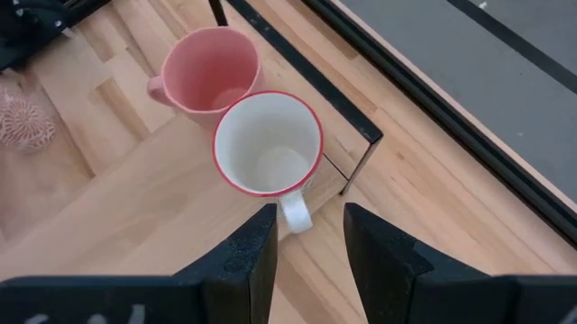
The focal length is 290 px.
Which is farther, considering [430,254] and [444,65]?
[444,65]

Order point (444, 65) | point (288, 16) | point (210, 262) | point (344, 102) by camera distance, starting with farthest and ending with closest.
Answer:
point (444, 65) → point (288, 16) → point (344, 102) → point (210, 262)

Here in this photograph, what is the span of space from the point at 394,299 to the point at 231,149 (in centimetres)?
18.8

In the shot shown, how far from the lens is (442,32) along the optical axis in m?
1.393

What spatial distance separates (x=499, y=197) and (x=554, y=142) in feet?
3.965

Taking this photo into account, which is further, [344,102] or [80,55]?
[80,55]

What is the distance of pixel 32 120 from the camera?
16.54 inches

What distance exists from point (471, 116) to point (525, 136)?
1137mm

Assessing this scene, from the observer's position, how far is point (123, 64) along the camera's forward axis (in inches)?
17.53

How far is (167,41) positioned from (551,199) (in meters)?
0.546

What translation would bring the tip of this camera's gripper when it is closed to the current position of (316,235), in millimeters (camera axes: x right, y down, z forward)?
(25, 65, 236)

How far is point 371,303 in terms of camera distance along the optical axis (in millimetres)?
81

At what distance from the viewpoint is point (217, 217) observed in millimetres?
321

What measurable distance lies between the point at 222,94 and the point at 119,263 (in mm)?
215

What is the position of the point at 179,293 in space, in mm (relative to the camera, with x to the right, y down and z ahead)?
(-13, 15, 35)

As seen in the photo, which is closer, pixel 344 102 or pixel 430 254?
pixel 430 254

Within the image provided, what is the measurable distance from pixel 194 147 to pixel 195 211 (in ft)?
0.249

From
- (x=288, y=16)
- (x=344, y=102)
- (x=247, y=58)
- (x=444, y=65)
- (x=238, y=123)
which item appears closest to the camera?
(x=344, y=102)

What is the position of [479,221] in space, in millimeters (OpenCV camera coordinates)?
(221, 66, 332)

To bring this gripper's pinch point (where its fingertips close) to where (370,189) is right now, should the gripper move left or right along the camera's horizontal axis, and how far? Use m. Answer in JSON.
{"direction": "right", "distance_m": 0.091}

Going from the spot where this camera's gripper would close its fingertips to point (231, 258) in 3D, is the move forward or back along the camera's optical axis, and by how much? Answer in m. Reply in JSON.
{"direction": "back", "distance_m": 0.045}

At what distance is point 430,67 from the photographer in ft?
4.406

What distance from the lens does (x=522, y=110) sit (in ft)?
4.070

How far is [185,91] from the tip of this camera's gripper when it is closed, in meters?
0.215

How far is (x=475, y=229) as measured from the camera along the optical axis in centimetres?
33.0

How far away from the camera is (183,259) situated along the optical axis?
311 millimetres

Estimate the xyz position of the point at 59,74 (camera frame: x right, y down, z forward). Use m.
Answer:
(-0.356, -0.142, 0.452)
